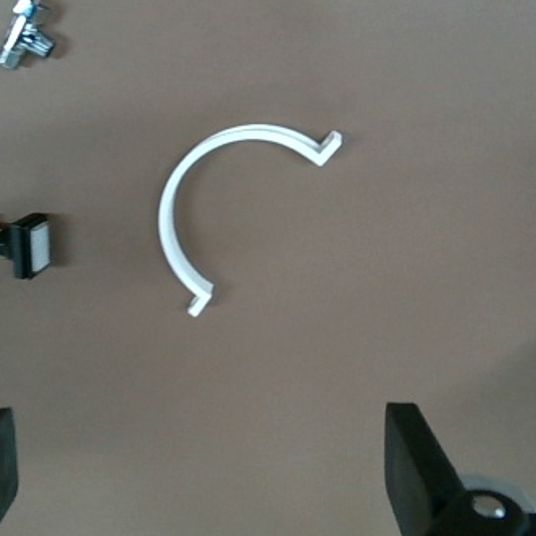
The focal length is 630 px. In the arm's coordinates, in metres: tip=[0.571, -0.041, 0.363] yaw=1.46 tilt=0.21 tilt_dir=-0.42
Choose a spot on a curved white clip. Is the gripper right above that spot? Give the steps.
Curved white clip: pixel (318, 150)
Spot straight below the gripper: (257, 134)
Offset right in the picture ~ 0.050 m
Offset up in the picture ~ -0.013 m
Picture right, in the arm's axes = (cos(yaw), sin(yaw)) = (cos(1.46), sin(1.46)) = (0.111, 0.994)
Picture up, in the arm's axes = (-sin(yaw), cos(yaw)) = (-0.994, 0.111)
Move = offset right * picture right + offset up * picture up = 0.050 * (0.111, 0.994) + (-0.013) * (-0.994, 0.111) = (0.018, 0.048) m
Goal = tip + move = (0.571, -0.041) + (0.018, 0.048) = (0.589, 0.007) m
Length of the move = sqrt(0.018**2 + 0.048**2) = 0.051 m
Lined up (within 0.02 m)? 0.051 >= 0.02, so no
